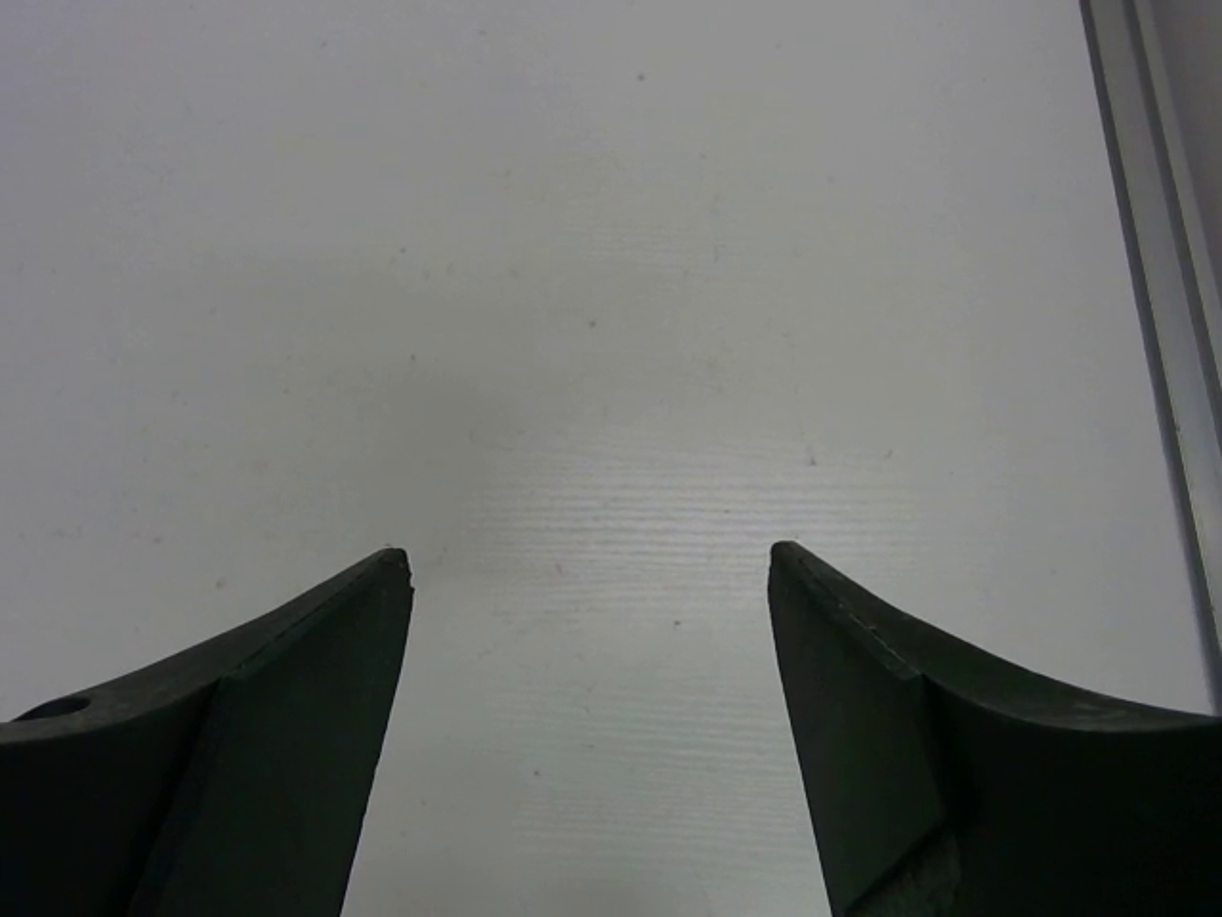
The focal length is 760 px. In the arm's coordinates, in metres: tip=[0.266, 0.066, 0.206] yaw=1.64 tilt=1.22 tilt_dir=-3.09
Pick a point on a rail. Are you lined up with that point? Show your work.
Rail: at (1165, 249)
Going straight down, the gripper lands at: (586, 656)
Error right in the picture ~ 0.319 m
Error up in the picture ~ 0.214 m
Picture right, in the arm's axes = (cos(yaw), sin(yaw)) = (cos(1.64), sin(1.64)) = (-0.069, 0.998)
Picture up, in the arm's axes = (-sin(yaw), cos(yaw)) = (-0.998, -0.069)
Move = error right * picture right + error up * picture up = 0.319 * (-0.069, 0.998) + 0.214 * (-0.998, -0.069) = (-0.236, 0.304) m
Target = tip + move = (0.266, 0.066) + (-0.236, 0.304) = (0.030, 0.370) m
Length of the move = sqrt((-0.236)**2 + 0.304**2) = 0.385 m
Lined up (within 0.02 m)? 0.385 >= 0.02, so no
